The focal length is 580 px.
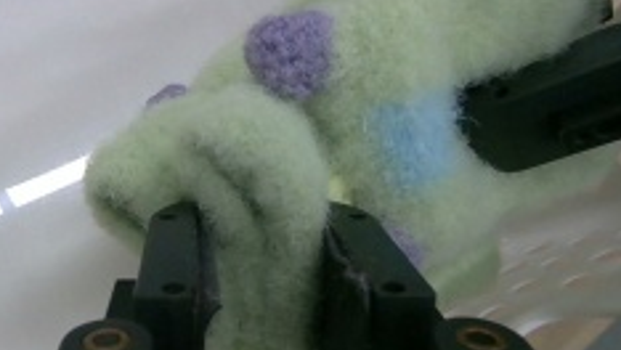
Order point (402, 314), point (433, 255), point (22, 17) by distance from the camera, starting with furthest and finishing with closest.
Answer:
1. point (22, 17)
2. point (433, 255)
3. point (402, 314)

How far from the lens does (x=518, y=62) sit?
0.115 meters

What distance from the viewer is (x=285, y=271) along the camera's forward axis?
0.303 ft

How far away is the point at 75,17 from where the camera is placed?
0.166 meters

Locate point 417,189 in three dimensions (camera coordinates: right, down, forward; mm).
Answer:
(18, 3, 104)

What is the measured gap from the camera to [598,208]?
0.193 meters

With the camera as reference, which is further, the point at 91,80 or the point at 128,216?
the point at 91,80

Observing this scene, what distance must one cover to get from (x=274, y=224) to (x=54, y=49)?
0.350 feet

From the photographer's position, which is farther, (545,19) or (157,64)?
(157,64)

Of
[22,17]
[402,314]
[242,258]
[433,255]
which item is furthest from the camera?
[22,17]

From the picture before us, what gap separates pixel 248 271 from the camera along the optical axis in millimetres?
94

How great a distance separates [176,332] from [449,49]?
3.13 inches

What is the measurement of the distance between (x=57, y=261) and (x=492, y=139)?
106 mm

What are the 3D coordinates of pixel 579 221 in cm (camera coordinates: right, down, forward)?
(8.3, 1.5, 19.6)

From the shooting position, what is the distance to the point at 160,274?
0.071 meters

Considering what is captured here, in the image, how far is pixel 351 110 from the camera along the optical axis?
0.322 ft

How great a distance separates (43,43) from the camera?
158mm

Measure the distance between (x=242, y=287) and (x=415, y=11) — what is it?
0.061 metres

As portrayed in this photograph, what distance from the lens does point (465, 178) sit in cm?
11.1

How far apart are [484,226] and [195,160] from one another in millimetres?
62

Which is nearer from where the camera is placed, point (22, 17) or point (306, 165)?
point (306, 165)

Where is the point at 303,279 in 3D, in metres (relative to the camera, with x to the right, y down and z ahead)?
(-0.001, 0.017, 0.093)

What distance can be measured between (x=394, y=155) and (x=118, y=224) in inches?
1.91
